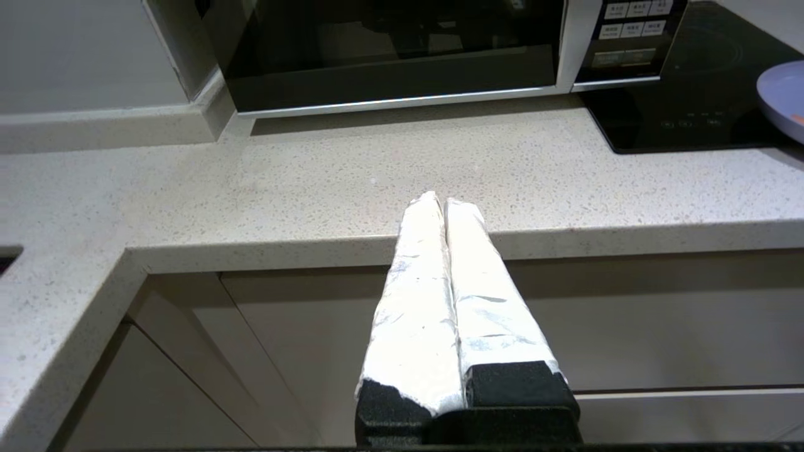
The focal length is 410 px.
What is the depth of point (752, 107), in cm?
44.2
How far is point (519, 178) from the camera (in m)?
0.386
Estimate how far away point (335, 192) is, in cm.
40.2
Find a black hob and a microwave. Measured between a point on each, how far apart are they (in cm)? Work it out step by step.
Black hob: at (693, 112), depth: about 44.3 cm
Microwave: at (316, 57), depth: about 43.0 cm
Offset across the image: about 40.9 cm
Depth offset = 44.3 - 43.0 = 1.3 cm
Straight-line distance = sqrt(offset across the image^2 + depth offset^2) = sqrt(40.9^2 + 1.3^2) = 40.9 cm
